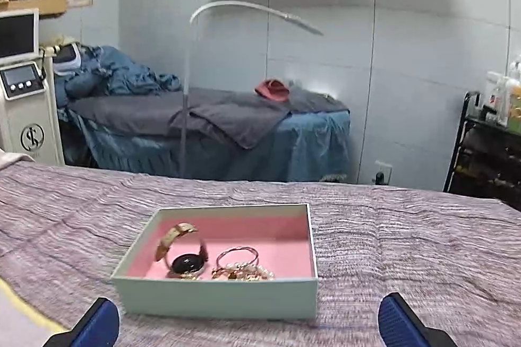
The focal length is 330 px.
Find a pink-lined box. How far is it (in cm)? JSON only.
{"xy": [278, 231], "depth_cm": 41.8}
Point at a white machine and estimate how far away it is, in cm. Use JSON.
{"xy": [12, 90], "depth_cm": 114.6}
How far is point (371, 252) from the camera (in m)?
0.366
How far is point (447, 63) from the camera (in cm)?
103.8
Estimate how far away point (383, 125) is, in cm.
133.2
